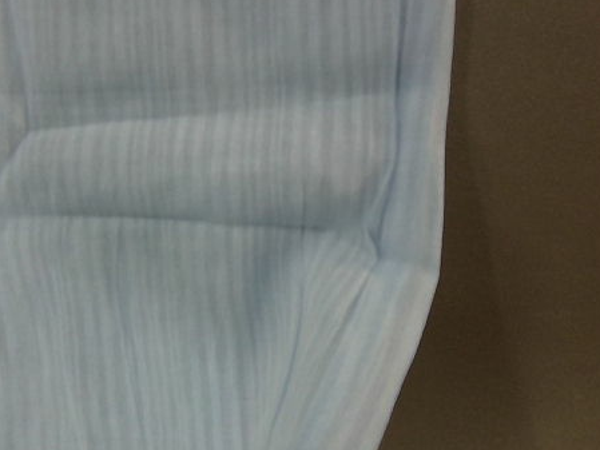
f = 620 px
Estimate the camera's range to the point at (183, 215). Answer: 7.1 in.
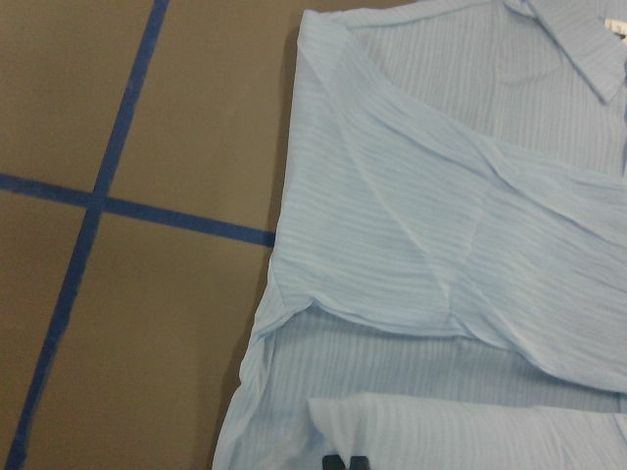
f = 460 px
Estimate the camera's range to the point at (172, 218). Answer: 11.3 in.
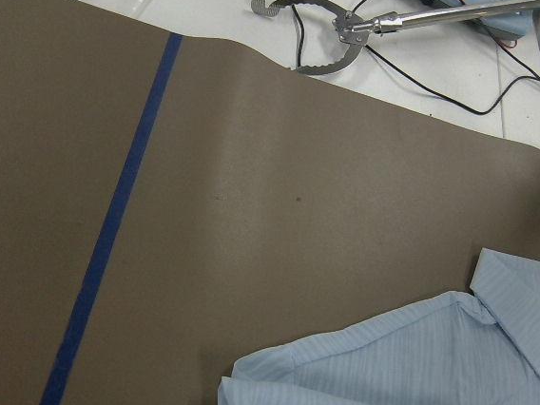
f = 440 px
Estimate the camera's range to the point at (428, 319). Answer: 12.5 in.
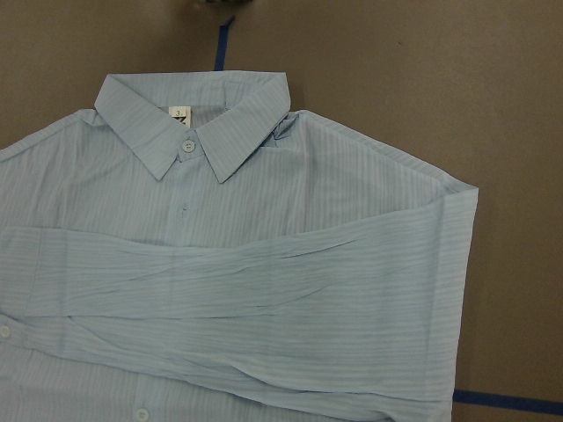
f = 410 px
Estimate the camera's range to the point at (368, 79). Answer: 15.9 in.
